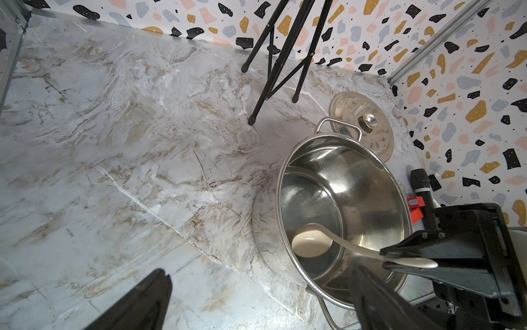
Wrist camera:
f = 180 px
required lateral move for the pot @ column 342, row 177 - Right
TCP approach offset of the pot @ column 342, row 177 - 32.7 centimetres
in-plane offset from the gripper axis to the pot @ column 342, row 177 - 19.6 centimetres right; 12.3 centimetres down
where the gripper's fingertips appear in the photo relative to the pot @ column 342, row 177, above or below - Below
